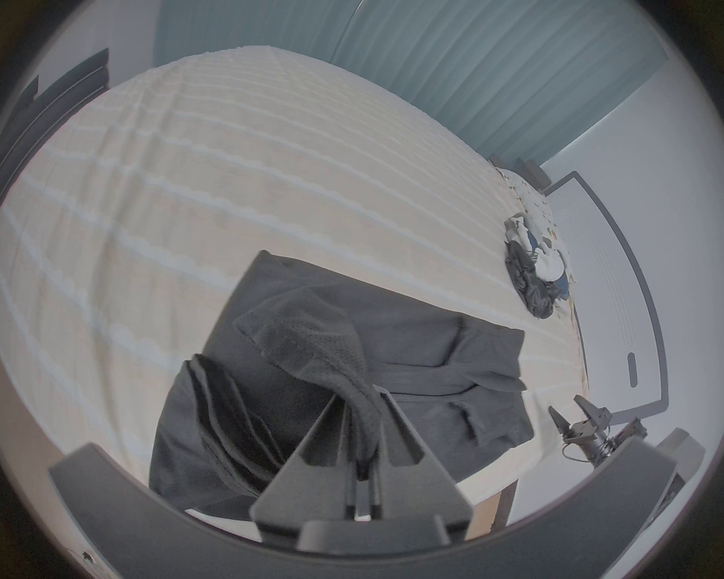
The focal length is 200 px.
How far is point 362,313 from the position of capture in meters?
0.18

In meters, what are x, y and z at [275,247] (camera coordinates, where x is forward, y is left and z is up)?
(0.180, 0.083, 0.041)

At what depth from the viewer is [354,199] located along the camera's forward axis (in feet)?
0.83

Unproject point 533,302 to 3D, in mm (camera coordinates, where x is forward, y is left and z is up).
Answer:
(390, -431, -32)

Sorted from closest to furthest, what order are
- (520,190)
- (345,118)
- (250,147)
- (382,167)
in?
(250,147) < (382,167) < (345,118) < (520,190)

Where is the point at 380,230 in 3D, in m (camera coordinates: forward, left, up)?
(0.252, -0.025, 0.078)

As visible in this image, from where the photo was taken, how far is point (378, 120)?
16.82 inches

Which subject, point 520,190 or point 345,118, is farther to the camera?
point 520,190

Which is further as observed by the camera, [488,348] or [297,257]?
[488,348]

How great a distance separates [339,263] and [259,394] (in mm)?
143

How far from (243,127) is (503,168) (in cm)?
167.5

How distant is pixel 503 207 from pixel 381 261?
716 mm

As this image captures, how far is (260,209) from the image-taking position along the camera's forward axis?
0.19 meters

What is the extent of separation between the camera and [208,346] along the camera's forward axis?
0.396 feet

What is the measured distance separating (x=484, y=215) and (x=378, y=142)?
1.135ft

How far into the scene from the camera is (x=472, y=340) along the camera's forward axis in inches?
9.21

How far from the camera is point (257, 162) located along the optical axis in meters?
0.21

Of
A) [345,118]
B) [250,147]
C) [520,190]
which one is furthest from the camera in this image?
[520,190]

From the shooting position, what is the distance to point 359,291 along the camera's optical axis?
0.608 feet

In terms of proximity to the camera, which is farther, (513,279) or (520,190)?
(520,190)

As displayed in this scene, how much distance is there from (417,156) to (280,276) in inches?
18.42

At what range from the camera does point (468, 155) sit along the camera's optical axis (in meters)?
0.75

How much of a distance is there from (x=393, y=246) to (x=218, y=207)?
210 mm
